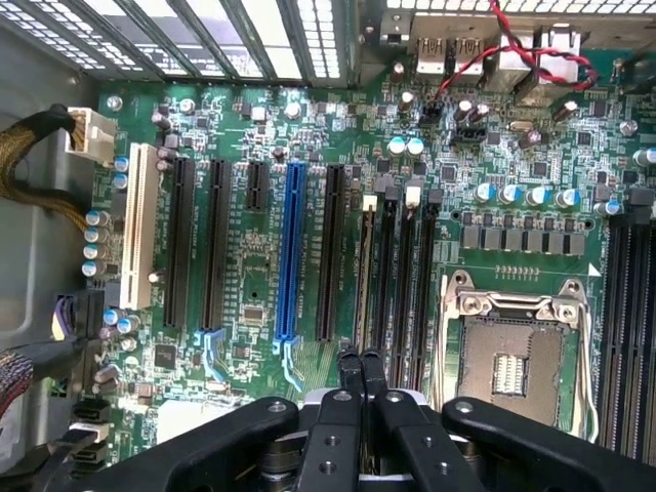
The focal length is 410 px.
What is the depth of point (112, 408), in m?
0.221
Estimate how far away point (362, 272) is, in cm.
20.6
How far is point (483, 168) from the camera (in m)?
0.206
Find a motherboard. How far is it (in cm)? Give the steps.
Pixel: (279, 228)
Edges: (83, 269), (608, 245)
Span in pixels = sqrt((608 - 83)**2 + (269 - 245)**2) = 526 px
Actual span ~ 27.2 cm
Distance from the camera = focal length * actual span / span in pixels = 410 * 27.2 / 526 = 21.2 cm
